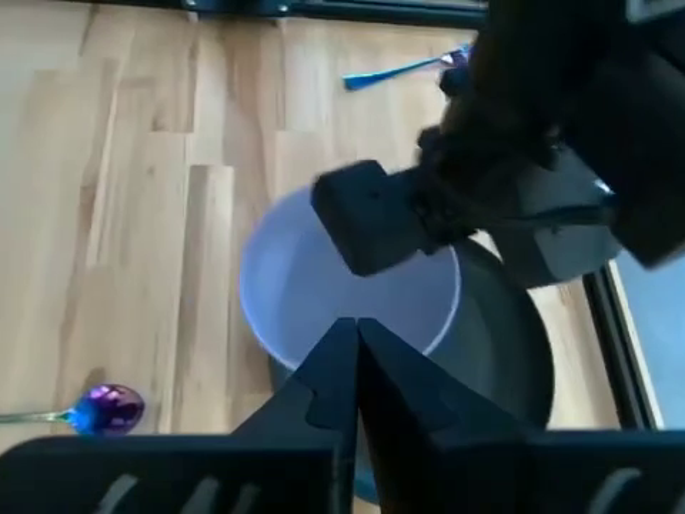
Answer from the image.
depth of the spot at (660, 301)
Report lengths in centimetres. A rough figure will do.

160 centimetres.

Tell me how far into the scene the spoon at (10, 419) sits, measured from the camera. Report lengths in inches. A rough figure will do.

14 inches.

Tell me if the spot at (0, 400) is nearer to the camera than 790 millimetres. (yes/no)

Yes.

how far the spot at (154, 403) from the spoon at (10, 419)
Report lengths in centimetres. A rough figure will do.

11 centimetres.

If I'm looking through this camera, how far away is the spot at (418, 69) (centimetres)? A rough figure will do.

58 centimetres.

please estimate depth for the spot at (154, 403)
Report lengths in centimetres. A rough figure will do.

38 centimetres.

